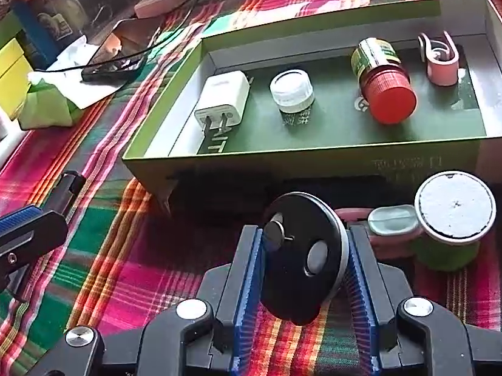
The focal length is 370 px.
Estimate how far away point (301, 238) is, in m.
0.112
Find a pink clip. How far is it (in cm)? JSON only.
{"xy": [440, 62], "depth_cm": 23.7}
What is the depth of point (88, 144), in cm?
32.2
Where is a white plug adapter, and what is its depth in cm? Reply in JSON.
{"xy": [223, 98], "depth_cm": 26.0}
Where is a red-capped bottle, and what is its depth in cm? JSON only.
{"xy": [383, 83], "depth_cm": 20.8}
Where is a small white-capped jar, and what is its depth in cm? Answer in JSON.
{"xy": [292, 89], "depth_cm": 24.8}
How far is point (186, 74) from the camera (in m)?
0.292
